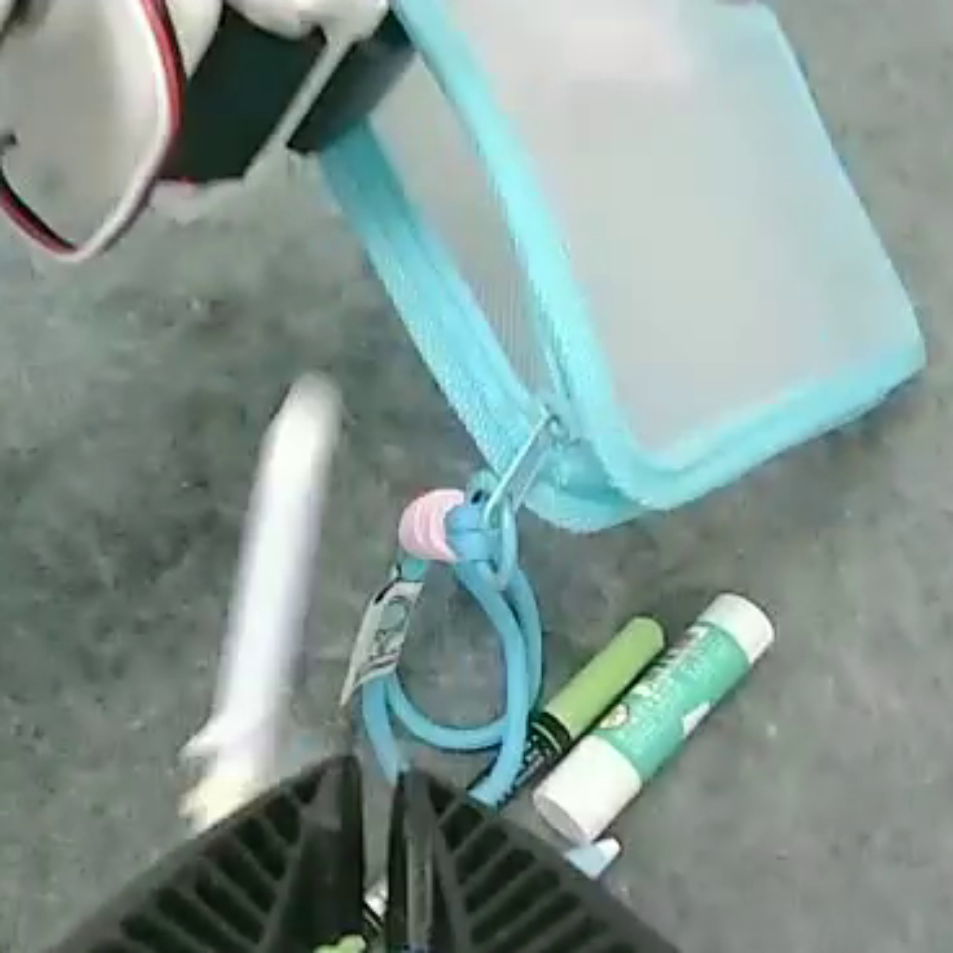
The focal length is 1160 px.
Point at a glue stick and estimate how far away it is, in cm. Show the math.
Pixel: (653, 716)
Edge pixels: (628, 692), (683, 743)
Size in pixels = sqrt((683 - 628)^2 + (743 - 692)^2) = 75 px
Physical size ≈ 2.0 cm
Distance = focal length * physical size / size in pixels = 1160 * 2.0 / 75 = 30.9 cm
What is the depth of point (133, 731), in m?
0.29
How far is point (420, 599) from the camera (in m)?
0.31
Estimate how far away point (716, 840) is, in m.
0.32
